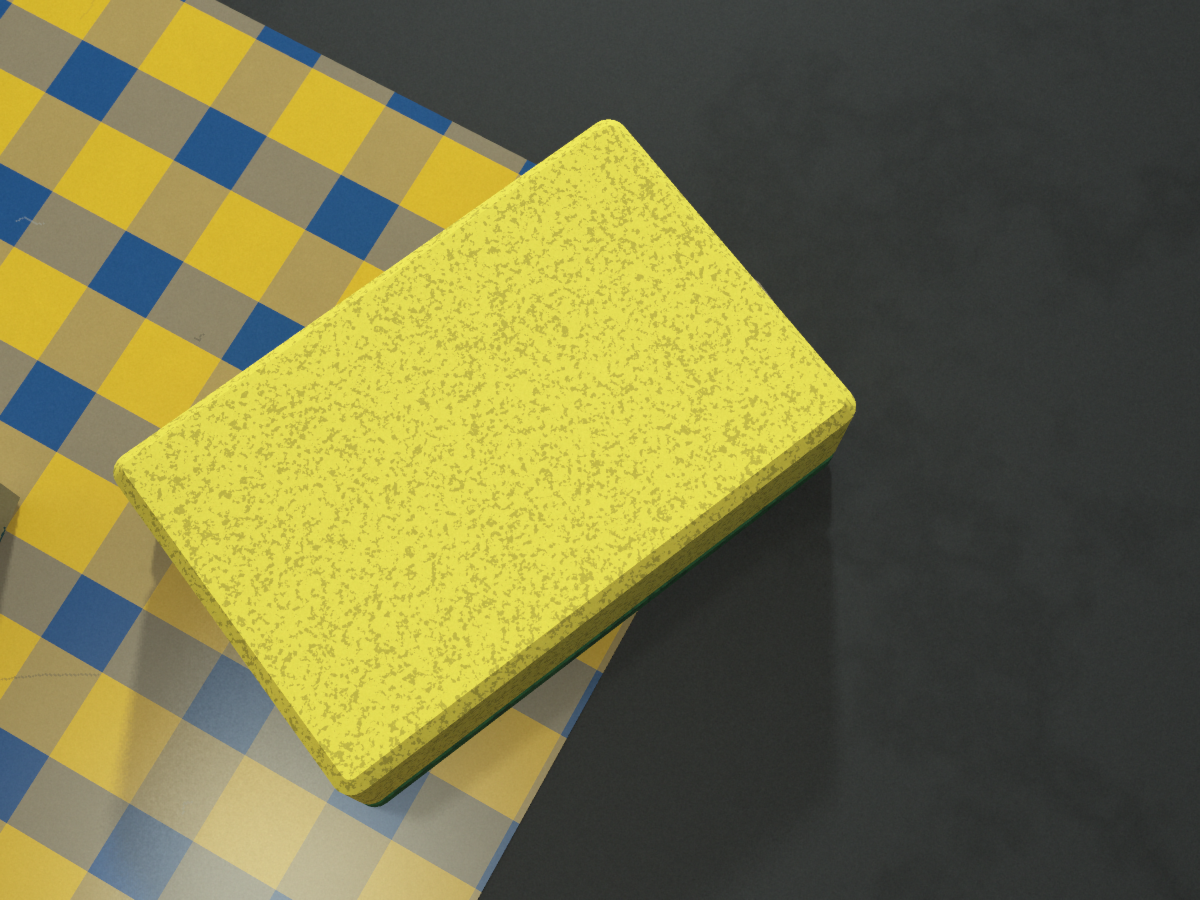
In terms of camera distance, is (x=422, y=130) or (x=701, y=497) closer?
(x=701, y=497)

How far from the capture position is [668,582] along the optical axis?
10.72 inches

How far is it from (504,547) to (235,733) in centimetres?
5.9

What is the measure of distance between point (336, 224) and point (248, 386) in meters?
0.050

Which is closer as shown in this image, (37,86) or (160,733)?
(160,733)

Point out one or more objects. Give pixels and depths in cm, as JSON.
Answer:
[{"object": "sponge", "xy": [486, 460], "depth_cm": 25.2}]

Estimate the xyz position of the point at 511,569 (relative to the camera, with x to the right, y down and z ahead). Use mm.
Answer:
(-13, 18, 248)

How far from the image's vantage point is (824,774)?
0.885 ft

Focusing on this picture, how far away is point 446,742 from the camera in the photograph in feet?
0.837

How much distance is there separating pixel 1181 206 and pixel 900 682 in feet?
0.328

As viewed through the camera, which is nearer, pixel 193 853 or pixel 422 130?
pixel 193 853

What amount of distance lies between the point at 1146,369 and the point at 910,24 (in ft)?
0.250

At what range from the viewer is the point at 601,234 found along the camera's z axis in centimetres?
26.2

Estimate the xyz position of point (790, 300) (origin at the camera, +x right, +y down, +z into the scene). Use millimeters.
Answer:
(33, -26, 292)

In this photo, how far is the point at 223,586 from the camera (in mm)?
247

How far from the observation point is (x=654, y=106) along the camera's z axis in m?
0.302

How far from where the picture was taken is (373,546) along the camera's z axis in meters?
0.248

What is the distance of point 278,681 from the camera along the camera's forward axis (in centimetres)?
24.3
